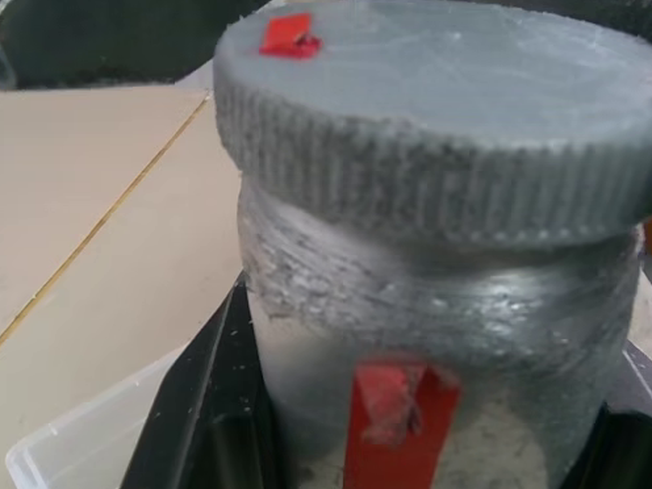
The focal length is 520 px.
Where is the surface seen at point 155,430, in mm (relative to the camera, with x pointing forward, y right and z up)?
(59, -19, -21)

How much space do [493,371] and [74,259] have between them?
0.360 meters

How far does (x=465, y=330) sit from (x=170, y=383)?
0.037m

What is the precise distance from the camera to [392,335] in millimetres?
54

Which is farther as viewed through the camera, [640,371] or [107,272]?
[107,272]

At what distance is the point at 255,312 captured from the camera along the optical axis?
0.061 metres

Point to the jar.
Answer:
(442, 366)

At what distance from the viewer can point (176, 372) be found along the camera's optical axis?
0.217ft

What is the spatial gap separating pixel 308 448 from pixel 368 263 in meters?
0.025

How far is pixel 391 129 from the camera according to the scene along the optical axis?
48 mm

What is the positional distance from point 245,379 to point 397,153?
34 millimetres

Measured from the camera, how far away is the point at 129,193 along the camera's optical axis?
1.418ft

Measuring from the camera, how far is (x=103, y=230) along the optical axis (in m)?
0.387

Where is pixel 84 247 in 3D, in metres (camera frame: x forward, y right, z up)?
(0.370, -0.170, -0.002)

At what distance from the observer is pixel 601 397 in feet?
0.197

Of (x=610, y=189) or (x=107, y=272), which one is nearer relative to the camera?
(x=610, y=189)

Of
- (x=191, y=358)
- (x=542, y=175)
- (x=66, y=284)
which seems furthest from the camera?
(x=66, y=284)

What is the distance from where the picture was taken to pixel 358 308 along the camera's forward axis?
0.054 metres

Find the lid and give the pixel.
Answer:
[447, 137]
